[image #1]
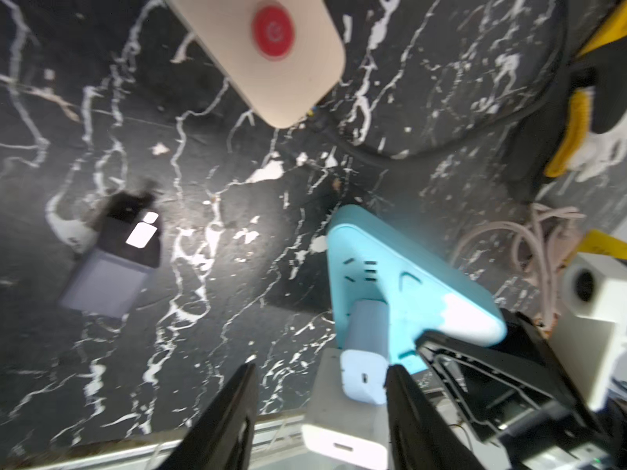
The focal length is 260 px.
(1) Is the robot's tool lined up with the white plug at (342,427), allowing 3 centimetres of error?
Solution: no
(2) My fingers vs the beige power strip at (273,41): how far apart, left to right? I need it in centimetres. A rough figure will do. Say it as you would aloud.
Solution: left: two centimetres
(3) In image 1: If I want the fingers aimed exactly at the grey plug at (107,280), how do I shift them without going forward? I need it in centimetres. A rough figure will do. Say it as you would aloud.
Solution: left: ten centimetres, then up: one centimetre
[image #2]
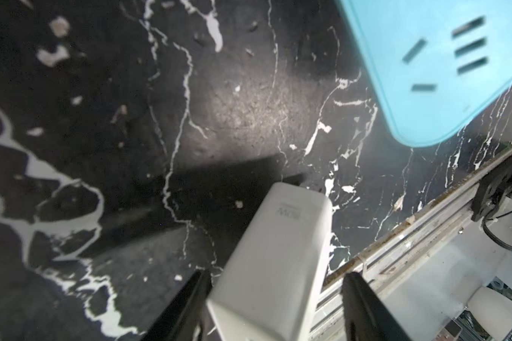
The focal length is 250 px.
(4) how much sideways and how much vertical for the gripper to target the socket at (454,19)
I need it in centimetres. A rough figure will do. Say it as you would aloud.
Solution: right: five centimetres, then up: eight centimetres
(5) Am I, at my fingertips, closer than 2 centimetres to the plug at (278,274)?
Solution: yes
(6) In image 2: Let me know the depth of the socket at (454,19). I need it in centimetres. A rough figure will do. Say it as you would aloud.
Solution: seven centimetres
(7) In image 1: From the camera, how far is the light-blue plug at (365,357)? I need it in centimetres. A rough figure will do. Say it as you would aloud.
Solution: fifteen centimetres
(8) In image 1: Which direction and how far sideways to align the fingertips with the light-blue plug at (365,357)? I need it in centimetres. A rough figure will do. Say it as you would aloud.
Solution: right: two centimetres
